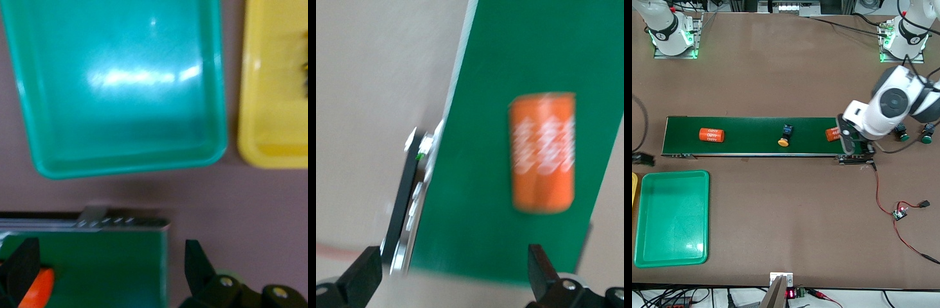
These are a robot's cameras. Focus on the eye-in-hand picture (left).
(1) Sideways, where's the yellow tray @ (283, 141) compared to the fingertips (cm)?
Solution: 20.9 cm to the right
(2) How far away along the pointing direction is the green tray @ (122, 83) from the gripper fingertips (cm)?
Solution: 17.5 cm
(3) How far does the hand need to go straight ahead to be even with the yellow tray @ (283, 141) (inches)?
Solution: 6.3 in
